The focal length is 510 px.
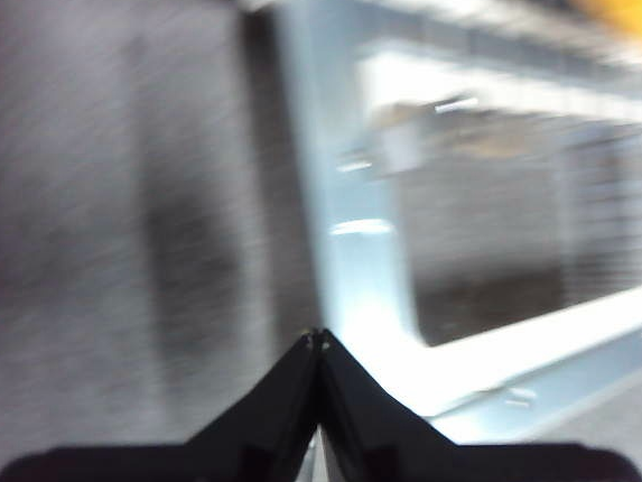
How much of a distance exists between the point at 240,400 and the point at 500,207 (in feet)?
0.710

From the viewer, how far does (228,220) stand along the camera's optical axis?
0.597 feet

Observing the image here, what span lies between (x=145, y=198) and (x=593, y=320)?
0.654 ft

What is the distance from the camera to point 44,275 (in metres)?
0.148

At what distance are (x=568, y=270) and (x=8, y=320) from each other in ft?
0.933

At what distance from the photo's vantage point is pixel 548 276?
0.292 m

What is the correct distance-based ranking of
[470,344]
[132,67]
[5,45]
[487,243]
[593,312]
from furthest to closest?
1. [487,243]
2. [593,312]
3. [470,344]
4. [132,67]
5. [5,45]

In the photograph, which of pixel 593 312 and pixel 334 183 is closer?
pixel 334 183

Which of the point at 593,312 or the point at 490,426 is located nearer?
the point at 490,426

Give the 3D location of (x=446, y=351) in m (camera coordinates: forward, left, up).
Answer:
(0.186, -0.046, -0.040)

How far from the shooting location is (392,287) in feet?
0.599

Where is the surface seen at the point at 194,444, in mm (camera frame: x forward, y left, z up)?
(79, 20, -32)

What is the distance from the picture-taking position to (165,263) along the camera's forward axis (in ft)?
0.551

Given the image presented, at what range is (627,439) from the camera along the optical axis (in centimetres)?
32.8

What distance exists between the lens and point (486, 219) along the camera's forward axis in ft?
0.873

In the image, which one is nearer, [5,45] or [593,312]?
[5,45]

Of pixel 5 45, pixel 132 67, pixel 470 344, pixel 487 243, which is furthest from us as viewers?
pixel 487 243

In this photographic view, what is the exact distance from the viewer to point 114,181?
0.161 m

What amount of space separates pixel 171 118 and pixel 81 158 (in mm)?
33

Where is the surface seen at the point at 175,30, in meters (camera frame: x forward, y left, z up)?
(0.179, 0.051, 0.073)

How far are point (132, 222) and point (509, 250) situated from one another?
196mm

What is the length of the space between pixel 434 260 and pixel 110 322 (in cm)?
14.6

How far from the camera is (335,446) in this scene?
98mm
